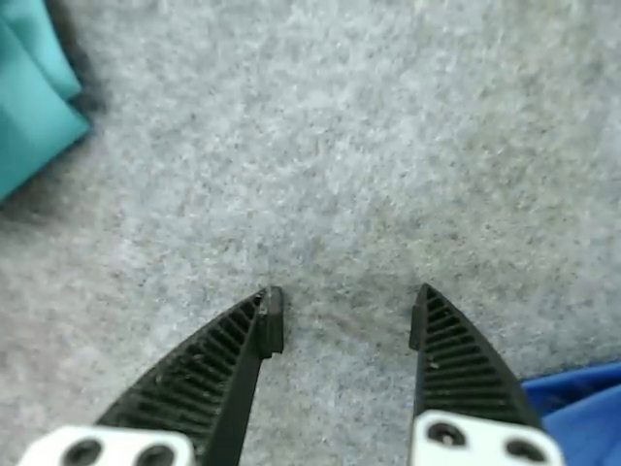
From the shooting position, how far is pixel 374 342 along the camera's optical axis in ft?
0.423

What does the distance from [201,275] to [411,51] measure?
8.0cm

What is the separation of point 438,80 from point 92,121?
0.088 m

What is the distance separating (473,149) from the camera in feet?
0.384

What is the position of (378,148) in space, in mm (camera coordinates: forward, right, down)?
(116, 20, -21)

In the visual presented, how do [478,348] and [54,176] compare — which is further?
[54,176]

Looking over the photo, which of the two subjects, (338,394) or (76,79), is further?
(338,394)

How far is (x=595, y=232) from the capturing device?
124 mm

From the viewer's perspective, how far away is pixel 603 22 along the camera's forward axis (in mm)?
112

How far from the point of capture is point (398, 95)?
0.113 metres

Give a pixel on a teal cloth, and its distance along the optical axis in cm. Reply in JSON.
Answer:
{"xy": [29, 108], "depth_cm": 9.7}

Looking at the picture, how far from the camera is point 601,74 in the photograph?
4.50 inches

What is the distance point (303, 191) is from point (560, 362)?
9.3 cm

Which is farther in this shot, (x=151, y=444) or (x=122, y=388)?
(x=122, y=388)

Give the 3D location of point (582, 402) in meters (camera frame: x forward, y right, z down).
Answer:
(0.118, 0.075, 0.046)

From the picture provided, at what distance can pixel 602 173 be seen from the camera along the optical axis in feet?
0.394

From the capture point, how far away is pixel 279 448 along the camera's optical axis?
0.441 feet
